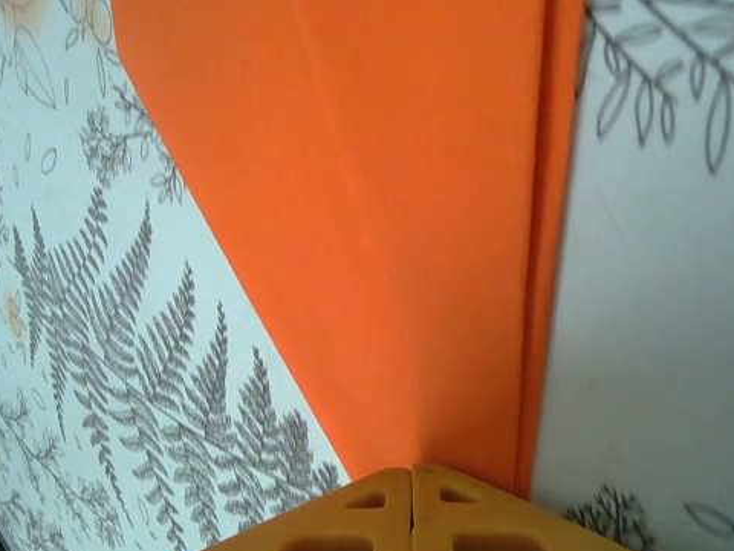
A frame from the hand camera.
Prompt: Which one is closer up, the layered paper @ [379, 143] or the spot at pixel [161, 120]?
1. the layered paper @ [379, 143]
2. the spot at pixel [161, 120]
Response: 1

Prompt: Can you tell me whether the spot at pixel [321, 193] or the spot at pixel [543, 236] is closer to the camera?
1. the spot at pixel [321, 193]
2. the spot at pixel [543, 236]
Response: 2

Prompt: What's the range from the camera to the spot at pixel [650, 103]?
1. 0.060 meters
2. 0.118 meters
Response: 1

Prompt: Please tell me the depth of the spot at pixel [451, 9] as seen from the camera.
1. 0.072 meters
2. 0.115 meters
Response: 1

